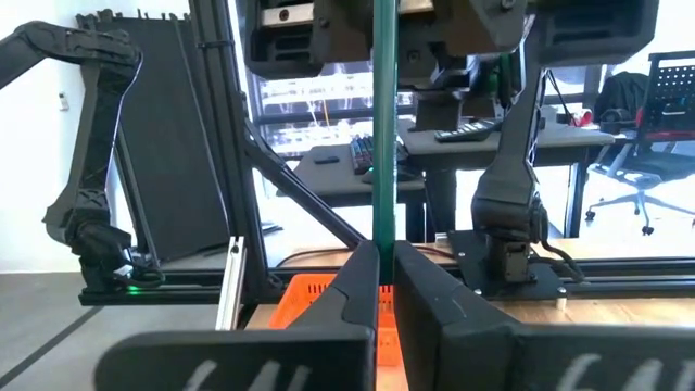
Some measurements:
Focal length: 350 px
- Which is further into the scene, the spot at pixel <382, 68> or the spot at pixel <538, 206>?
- the spot at pixel <538, 206>
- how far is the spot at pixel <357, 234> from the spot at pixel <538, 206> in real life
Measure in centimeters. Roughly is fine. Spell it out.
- twenty-three centimetres
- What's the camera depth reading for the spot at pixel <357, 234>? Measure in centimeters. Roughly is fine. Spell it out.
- forty-eight centimetres
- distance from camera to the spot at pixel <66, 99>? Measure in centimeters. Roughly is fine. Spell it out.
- two hundred thirty-two centimetres
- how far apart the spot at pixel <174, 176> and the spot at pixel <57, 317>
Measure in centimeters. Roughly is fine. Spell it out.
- one hundred eight centimetres
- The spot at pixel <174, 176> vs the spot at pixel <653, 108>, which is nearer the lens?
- the spot at pixel <653, 108>
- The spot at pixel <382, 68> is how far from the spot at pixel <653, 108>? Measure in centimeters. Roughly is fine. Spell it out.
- two hundred twenty-six centimetres
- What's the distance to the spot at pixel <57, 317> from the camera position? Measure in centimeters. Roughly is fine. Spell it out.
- one hundred ninety centimetres
